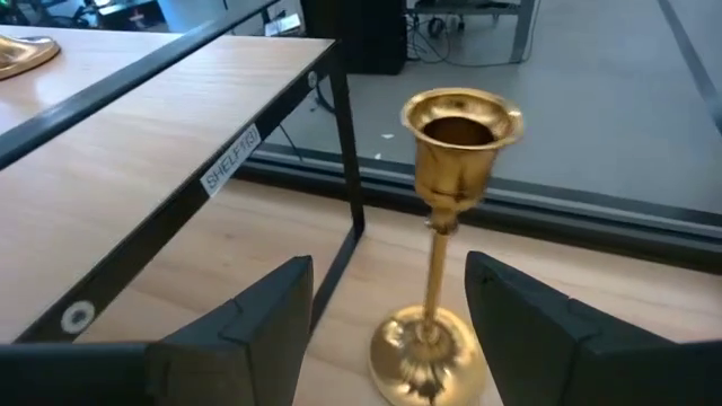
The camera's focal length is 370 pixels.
**Question:** Distance of the point at (133, 236) relative to the point at (662, 160)?
a) 11 ft
b) 4 ft
c) 6 ft
d) 20 ft
**Answer:** c

**Question:** Guess how far the point at (662, 160) is from the lens.
a) 3 ft
b) 5 ft
**Answer:** b

**Question:** How far does the point at (674, 31) sit from the point at (289, 378)?
a) 6 ft
b) 11 ft
c) 20 ft
**Answer:** b

**Question:** Going by depth from the camera, is the point at (446, 55) the nearer one relative to the point at (133, 236)?
a) Yes
b) No
**Answer:** b

**Question:** how far away is the point at (377, 49) from the camera in this shot
a) 52 ft
b) 14 ft
c) 7 ft
d) 27 ft
**Answer:** c

**Question:** How much farther than the point at (289, 378) is the point at (674, 31) from the camera?
a) 12 ft
b) 5 ft
c) 7 ft
d) 19 ft
**Answer:** c

